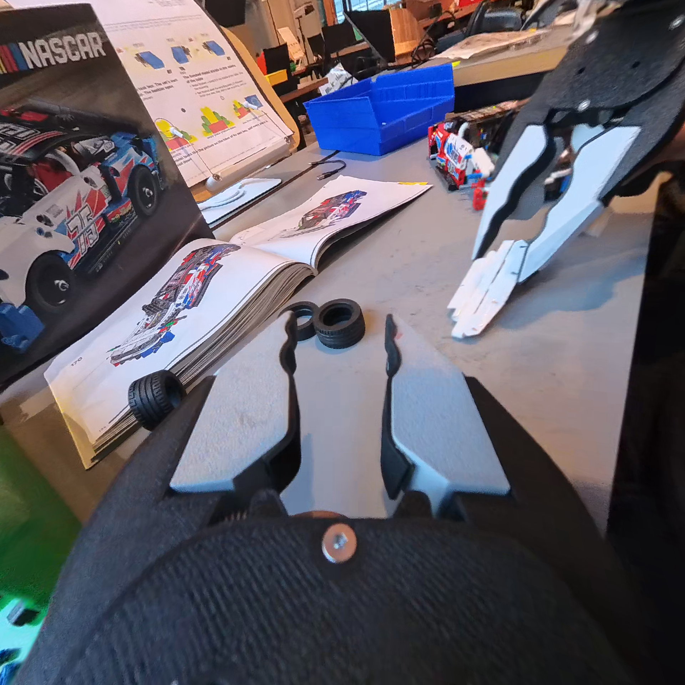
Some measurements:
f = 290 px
In the comparison between the spot at pixel <509, 387> and the spot at pixel <139, 161>, the closer to the camera is the spot at pixel <509, 387>.
In this image, the depth of the spot at pixel <218, 119> is roughly 507 mm.
Measured from the camera, the spot at pixel <391, 203> is 421 mm away.
